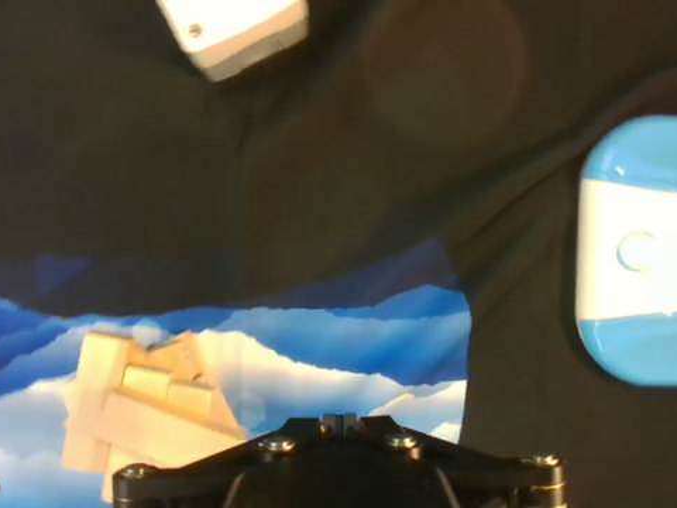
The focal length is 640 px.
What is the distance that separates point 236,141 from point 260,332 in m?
0.123

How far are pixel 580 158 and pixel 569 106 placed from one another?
0.035m

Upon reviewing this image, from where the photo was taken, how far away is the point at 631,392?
0.415m

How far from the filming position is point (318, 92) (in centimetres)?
40.8

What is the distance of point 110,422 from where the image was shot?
0.350 m

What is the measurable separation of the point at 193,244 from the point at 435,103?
180mm

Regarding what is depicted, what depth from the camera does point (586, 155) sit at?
0.407m

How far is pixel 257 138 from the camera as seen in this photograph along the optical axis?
0.409 meters

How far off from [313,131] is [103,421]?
211 mm

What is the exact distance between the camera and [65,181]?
1.342 feet

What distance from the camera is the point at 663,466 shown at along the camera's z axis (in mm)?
417

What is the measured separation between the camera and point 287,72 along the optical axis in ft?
1.336

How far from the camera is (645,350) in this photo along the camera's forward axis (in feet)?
1.288

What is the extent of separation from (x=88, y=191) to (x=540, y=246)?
0.292 metres

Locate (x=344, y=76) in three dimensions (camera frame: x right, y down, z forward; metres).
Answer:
(0.004, -0.113, 0.407)

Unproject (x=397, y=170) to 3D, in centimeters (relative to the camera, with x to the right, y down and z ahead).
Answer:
(3.8, -5.4, 41.0)

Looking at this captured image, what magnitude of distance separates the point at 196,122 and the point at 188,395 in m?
0.171

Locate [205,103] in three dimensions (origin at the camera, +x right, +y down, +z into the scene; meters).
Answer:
(-0.085, -0.096, 0.408)
